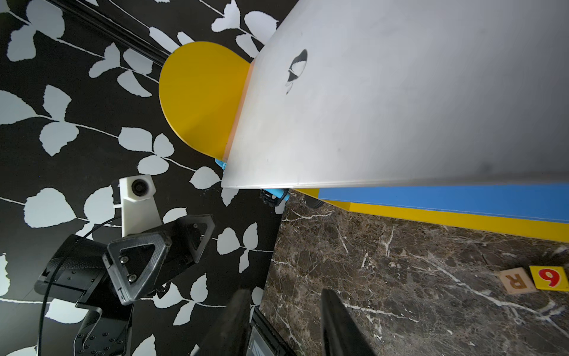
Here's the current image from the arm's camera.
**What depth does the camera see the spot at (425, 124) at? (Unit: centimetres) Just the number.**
7.5

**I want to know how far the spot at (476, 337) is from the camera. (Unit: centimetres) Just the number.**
32.8

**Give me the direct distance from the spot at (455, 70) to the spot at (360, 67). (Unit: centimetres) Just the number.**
5.1

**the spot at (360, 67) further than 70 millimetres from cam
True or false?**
true

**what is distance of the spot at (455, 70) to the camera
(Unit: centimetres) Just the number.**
7.1

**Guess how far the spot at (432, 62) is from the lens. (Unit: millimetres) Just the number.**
79

